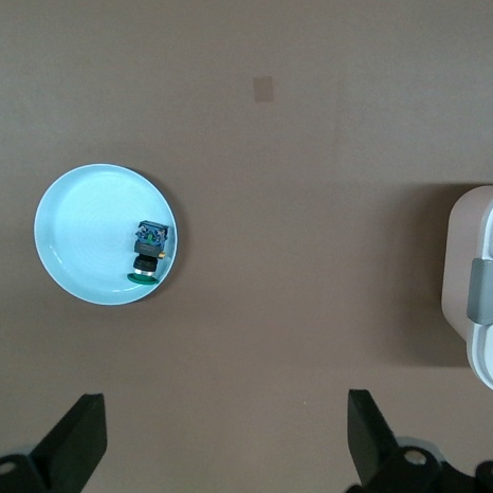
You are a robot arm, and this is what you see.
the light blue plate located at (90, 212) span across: 186 mm
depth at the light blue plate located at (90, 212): 539 mm
